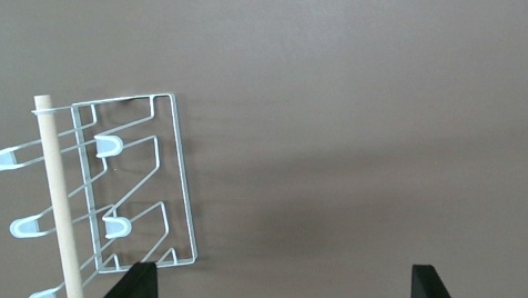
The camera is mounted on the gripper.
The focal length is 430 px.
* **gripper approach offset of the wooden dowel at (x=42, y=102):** 22.2 centimetres
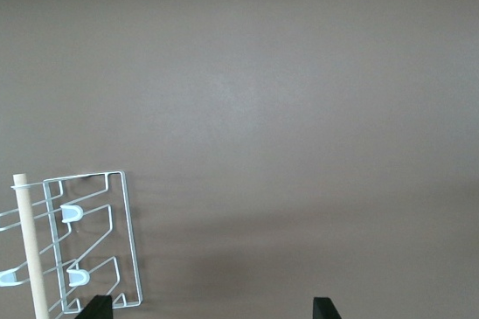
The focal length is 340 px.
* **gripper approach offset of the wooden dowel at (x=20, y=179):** 22.3 centimetres
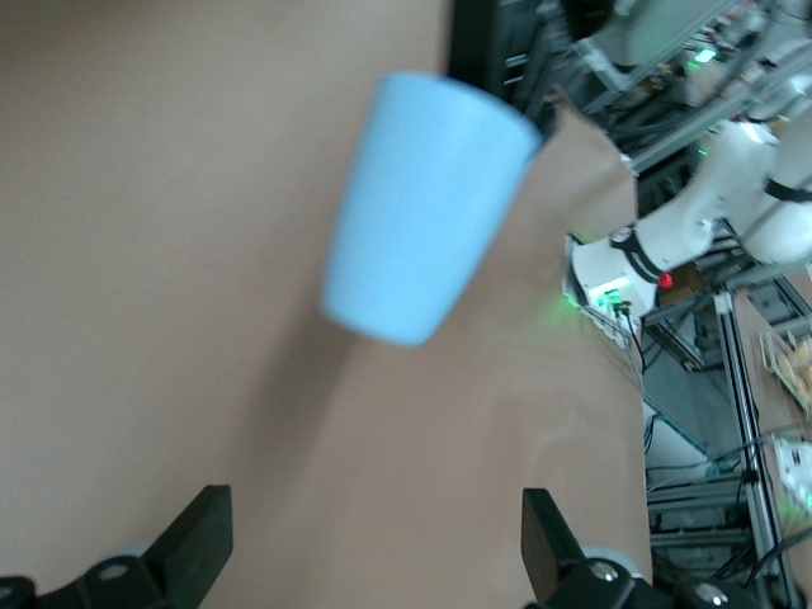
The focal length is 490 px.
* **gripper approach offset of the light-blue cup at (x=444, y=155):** 12.5 centimetres
